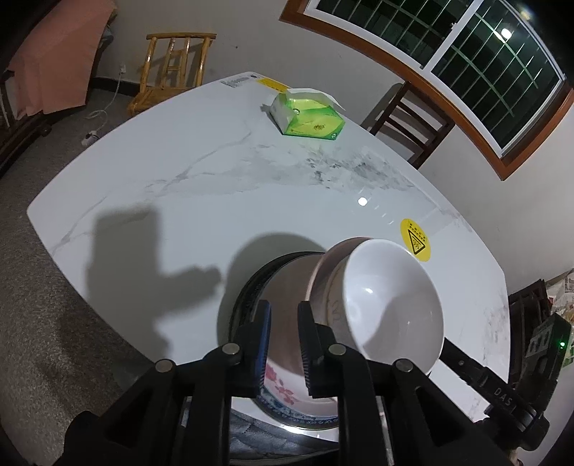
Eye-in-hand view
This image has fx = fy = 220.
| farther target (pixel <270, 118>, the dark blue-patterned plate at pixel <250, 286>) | pixel <270, 118> |
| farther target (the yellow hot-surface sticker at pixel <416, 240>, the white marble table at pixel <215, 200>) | yellow hot-surface sticker |
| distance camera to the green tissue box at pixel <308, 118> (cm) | 37.3 |
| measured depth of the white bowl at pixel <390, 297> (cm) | 18.1 |
